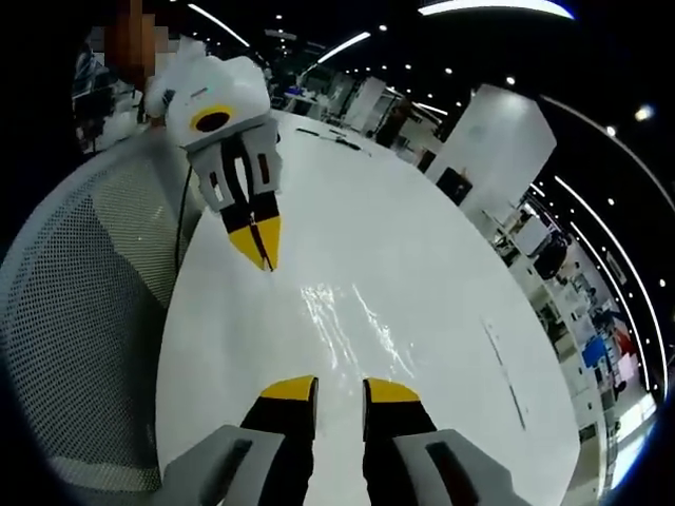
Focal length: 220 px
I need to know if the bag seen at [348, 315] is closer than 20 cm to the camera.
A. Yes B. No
B.

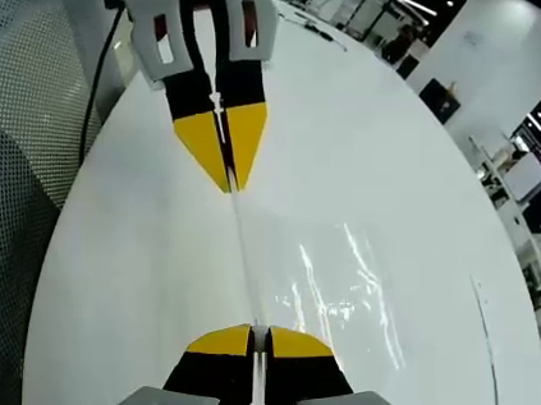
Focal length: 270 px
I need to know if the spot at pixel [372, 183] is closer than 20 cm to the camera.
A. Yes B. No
B.

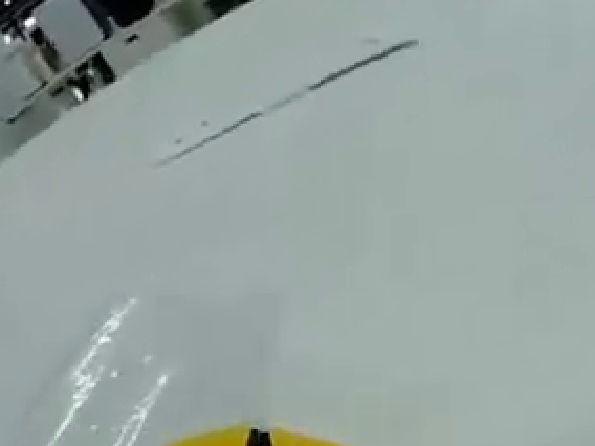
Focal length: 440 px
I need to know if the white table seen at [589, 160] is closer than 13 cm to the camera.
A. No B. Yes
A.

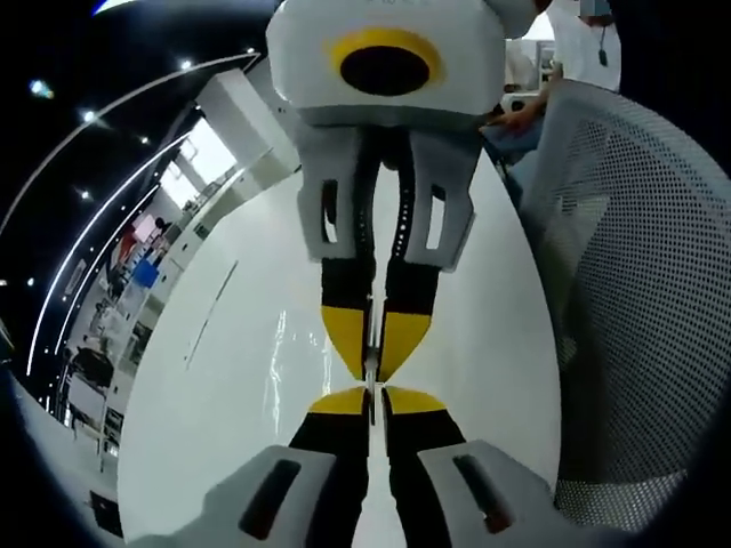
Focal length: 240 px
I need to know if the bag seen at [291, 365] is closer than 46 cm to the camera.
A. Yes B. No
A.

